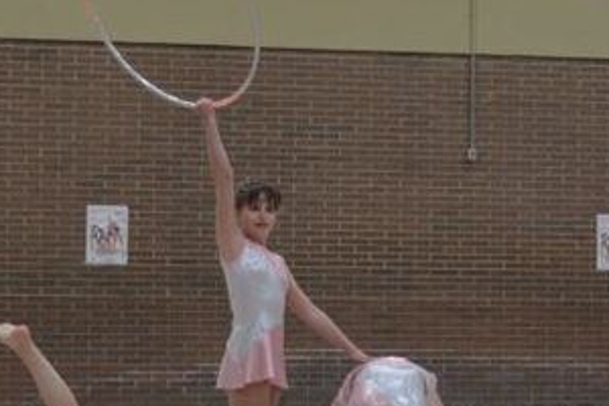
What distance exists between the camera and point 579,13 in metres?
17.1

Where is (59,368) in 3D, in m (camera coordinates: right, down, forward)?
(-2.28, 1.55, 16.12)

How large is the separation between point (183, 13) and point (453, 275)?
3611mm

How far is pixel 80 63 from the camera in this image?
16.3m

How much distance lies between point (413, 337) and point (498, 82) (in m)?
2.67

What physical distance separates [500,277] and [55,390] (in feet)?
34.1

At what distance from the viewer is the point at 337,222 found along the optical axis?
1656cm

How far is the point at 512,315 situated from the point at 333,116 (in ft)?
8.62

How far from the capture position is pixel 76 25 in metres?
16.3

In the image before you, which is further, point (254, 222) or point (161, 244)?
point (161, 244)

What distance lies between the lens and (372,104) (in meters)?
16.7

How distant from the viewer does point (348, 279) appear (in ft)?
54.4

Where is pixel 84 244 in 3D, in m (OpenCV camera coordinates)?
(-2.06, 0.39, 16.24)

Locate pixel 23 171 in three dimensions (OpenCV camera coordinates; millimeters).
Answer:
(-2612, -287, 16200)

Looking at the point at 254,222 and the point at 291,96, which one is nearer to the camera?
the point at 254,222

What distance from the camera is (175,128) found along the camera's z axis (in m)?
16.5

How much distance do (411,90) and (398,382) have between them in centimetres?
978

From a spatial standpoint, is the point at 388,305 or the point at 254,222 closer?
the point at 254,222

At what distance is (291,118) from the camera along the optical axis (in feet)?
54.3

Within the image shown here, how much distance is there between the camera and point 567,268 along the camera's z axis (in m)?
16.9

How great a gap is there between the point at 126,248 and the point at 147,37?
6.54 ft
